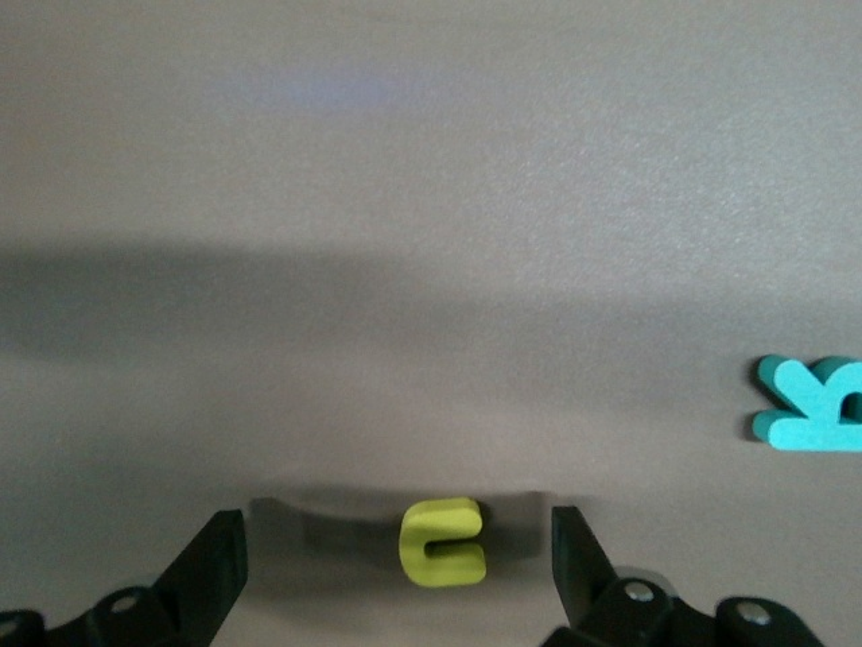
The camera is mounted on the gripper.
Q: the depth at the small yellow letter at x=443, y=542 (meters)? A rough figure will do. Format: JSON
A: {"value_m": 0.15}
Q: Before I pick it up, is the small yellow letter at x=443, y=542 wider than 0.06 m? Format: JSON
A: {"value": false}
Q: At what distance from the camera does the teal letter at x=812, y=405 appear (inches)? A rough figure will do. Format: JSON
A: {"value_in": 6}
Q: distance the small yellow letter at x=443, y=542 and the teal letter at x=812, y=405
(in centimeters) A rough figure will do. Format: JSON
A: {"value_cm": 11}
